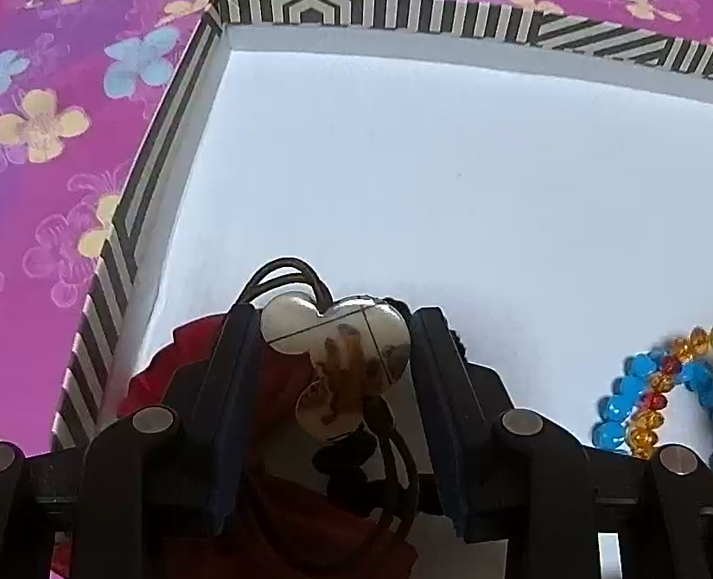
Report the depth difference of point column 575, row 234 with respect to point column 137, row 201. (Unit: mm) 34
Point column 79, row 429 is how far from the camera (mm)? 129
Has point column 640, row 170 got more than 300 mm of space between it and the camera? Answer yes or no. no
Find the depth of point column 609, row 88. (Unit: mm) 228
